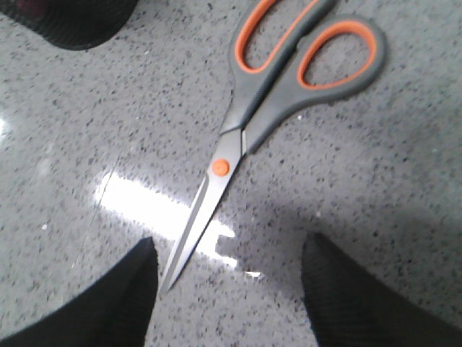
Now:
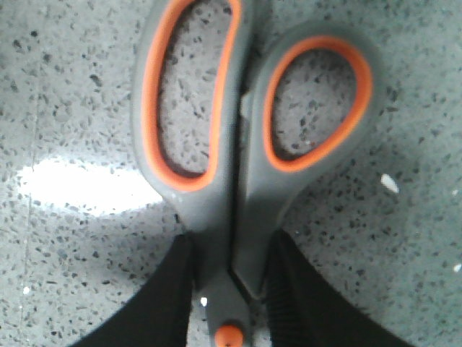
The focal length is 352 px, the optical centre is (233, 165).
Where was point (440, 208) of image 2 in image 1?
[401, 117]
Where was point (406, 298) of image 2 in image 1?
[367, 174]
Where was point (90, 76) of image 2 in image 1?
[207, 4]
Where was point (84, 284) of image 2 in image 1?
[169, 120]
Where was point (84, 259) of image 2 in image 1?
[173, 105]
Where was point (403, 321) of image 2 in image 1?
[361, 190]
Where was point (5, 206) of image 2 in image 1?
[141, 65]
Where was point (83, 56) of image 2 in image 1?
out of view
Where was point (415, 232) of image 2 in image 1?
[381, 129]
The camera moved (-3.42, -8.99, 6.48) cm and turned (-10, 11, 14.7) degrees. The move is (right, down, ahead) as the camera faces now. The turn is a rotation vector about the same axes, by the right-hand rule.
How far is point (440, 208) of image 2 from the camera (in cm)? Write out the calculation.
Same point in image 1: (401, 117)
Lens distortion: small
With the camera's turn undone = (401, 117) rotated by (10, -11, -14.7) degrees = (306, 26)
Parallax in y = 26 - 208 = -182 px
Pixels from centre = 26 - 165 = -139 px
Depth = (focal length * move down - pixels from centre * move ahead) / parallax = (352 * (-8.99) - (-139) * 6.48) / (-182) = (-3164.48 - (-900.72)) / (-182) = -2263.76 / (-182) = 12.4 cm
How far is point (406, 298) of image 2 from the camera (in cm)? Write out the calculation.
Same point in image 1: (367, 174)
Lens distortion: small
With the camera's turn undone = (367, 174) rotated by (10, -11, -14.7) degrees = (287, 89)
Parallax in y = 89 - 298 = -209 px
Pixels from centre = 89 - 165 = -76 px
Depth = (focal length * move down - pixels from centre * move ahead) / parallax = (352 * (-8.99) - (-76) * 6.48) / (-209) = (-3164.48 - (-492.48)) / (-209) = -2672 / (-209) = 12.8 cm
